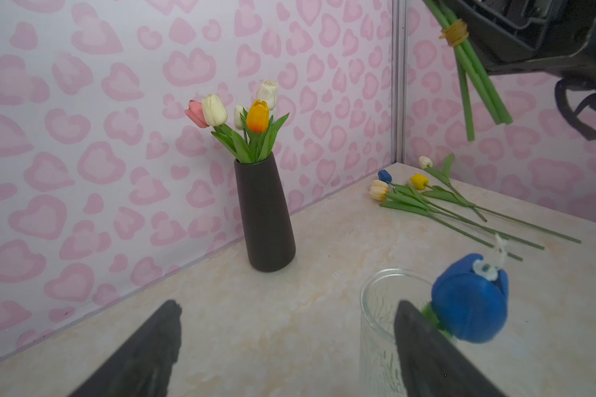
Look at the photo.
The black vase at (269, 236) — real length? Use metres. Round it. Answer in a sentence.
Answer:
The longest side of the black vase at (269, 236) is approximately 0.20 meters.
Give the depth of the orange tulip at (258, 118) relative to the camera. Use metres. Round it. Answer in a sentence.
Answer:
The z-distance from the camera to the orange tulip at (258, 118) is 0.37 meters.
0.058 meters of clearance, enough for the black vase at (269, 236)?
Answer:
No.
